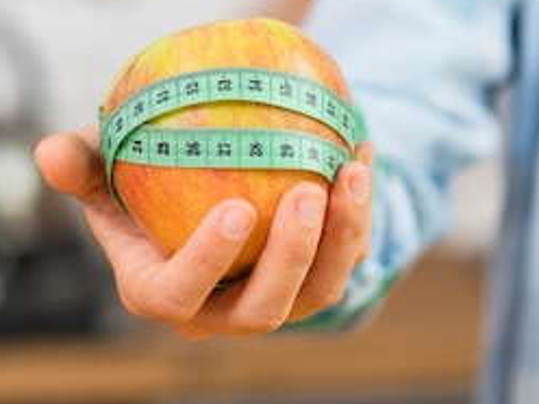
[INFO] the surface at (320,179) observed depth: 885 mm
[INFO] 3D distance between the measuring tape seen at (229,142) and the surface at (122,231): 83 mm
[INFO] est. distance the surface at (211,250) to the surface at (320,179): 50 mm
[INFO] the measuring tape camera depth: 870 mm
